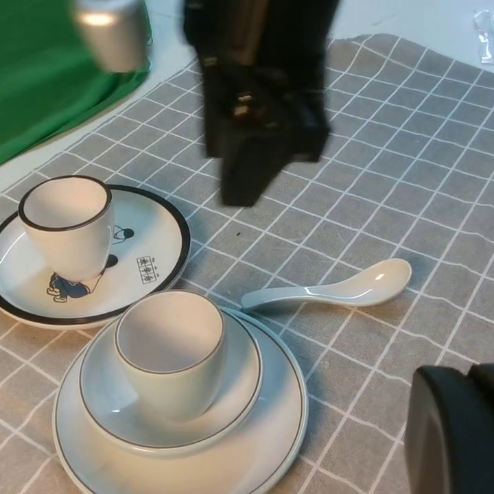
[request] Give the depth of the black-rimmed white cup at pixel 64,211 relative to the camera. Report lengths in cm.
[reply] 53.8 centimeters
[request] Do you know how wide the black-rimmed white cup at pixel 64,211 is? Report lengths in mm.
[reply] 71 millimeters
